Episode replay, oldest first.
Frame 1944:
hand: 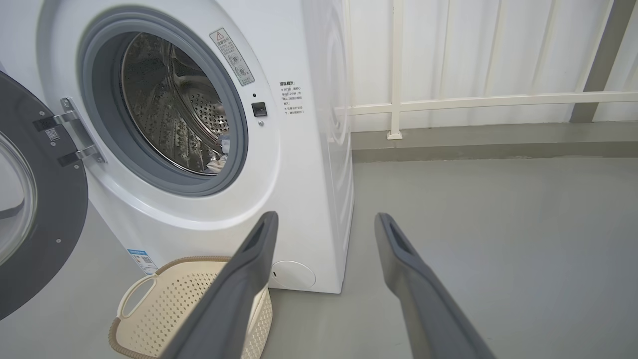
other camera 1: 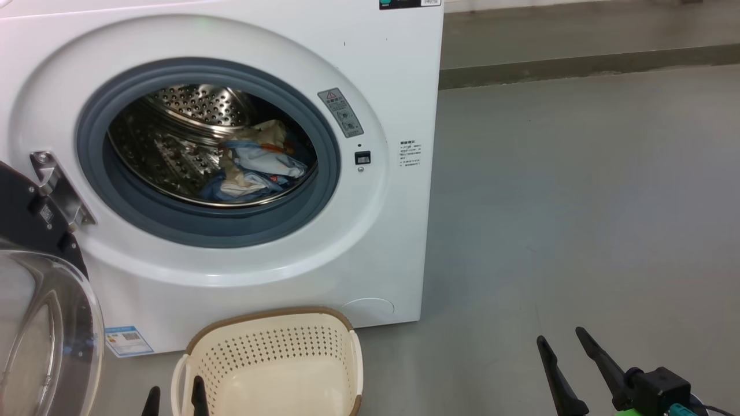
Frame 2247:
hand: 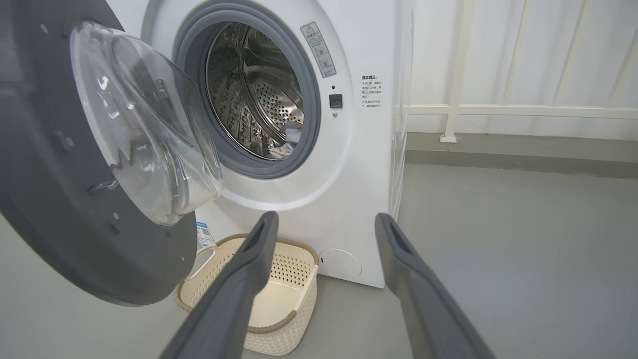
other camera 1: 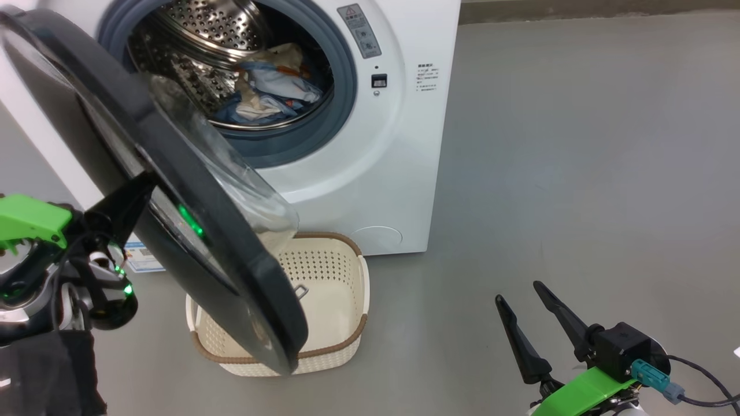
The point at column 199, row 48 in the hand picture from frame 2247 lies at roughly forty-seven centimetres from the camera.
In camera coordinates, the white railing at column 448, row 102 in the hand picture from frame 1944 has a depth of one hundred eight centimetres.
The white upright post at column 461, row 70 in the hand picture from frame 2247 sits ninety-six centimetres from the camera.
